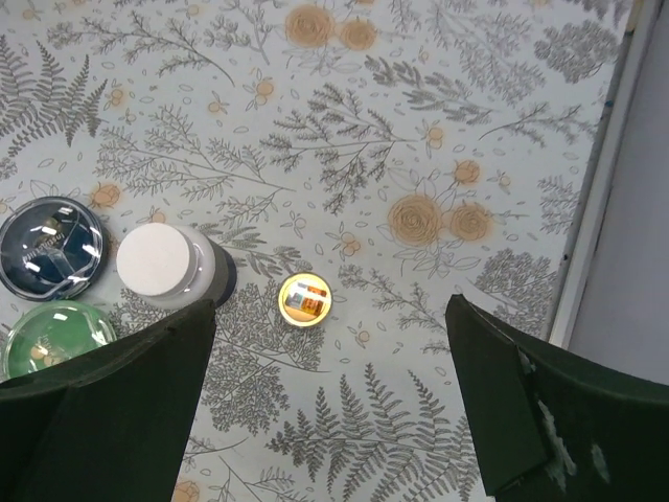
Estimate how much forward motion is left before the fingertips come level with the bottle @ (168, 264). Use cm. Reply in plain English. About 5.0 cm.
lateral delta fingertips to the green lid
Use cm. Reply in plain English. 19.0 cm to the left or so.
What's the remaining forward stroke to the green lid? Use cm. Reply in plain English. 5.7 cm along the approach axis.
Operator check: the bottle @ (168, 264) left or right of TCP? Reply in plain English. Hmm, left.
